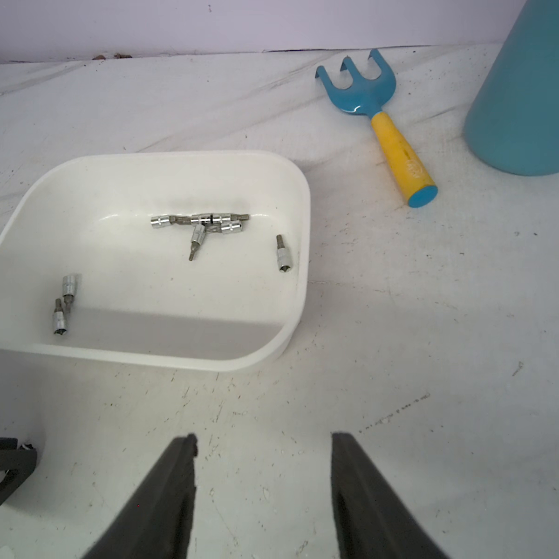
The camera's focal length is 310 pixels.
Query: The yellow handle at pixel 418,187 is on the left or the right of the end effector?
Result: Hmm, right.
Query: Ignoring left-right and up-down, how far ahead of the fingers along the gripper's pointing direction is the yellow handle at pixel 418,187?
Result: About 20.5 cm, forward only.
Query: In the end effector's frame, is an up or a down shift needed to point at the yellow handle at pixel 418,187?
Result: It's up.
